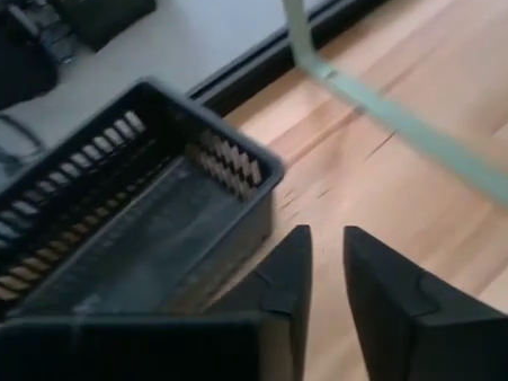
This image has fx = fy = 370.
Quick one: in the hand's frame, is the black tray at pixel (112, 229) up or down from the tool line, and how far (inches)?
It's 1.9 in down.
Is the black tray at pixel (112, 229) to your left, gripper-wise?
Yes
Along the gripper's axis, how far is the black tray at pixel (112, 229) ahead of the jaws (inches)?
About 4.0 in along the axis.
